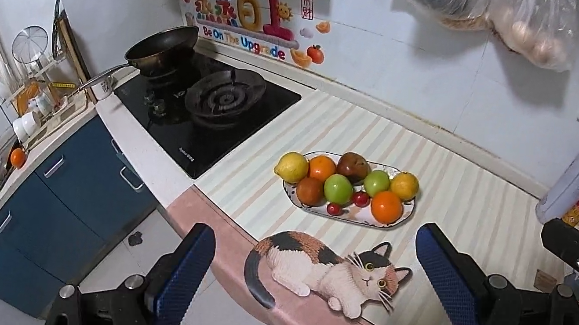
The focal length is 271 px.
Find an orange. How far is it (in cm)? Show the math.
Location: (386, 206)
Opposite edges: (373, 217), (399, 198)
Apparent span = sqrt((399 - 373)**2 + (217 - 198)**2) = 32 px
Real span ~ 6.1 cm
Depth = focal length * real span / apparent span = 271 * 6.1 / 32 = 51.7 cm
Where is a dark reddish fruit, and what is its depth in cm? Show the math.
Location: (353, 164)
Opposite edges: (340, 158), (367, 176)
Apparent span = sqrt((367 - 340)**2 + (176 - 158)**2) = 32 px
Real span ~ 6.6 cm
Depth = focal length * real span / apparent span = 271 * 6.6 / 32 = 55.9 cm
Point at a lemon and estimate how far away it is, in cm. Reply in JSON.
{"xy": [290, 167], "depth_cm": 51.8}
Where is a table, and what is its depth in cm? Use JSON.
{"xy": [453, 202], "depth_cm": 54.4}
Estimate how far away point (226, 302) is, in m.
1.056
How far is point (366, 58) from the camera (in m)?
0.669
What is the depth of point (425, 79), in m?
0.598
